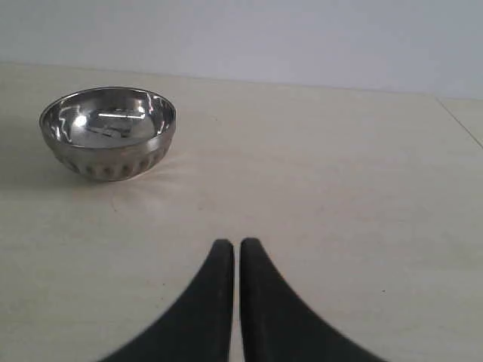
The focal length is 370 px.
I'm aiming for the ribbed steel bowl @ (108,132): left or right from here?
left
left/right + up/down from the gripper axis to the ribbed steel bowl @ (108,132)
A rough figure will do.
left 15 cm and down 4 cm
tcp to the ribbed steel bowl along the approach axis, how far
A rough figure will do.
32 cm
